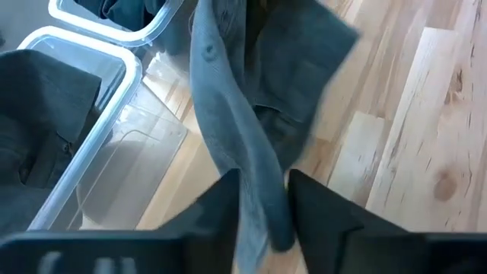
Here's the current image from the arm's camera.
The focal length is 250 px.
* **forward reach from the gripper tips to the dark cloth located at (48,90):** 16.0 centimeters.
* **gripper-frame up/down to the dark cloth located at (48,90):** 1.6 centimeters up.
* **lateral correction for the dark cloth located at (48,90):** Left.
